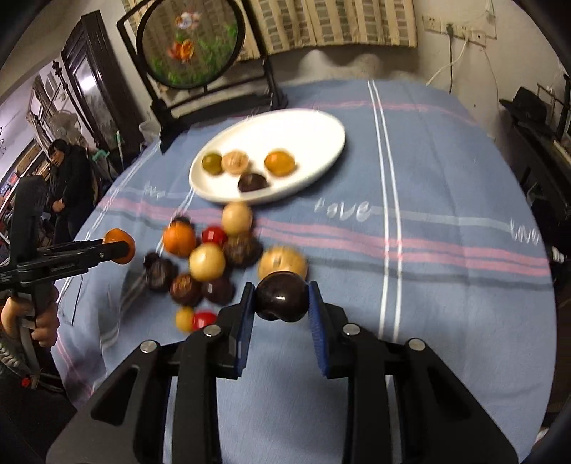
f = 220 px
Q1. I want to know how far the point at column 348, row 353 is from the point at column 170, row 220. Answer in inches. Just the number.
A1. 13.3

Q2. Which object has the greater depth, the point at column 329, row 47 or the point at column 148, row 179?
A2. point at column 329, row 47

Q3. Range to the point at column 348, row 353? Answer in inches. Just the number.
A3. 2.7

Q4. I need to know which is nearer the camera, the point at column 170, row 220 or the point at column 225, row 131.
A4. point at column 170, row 220

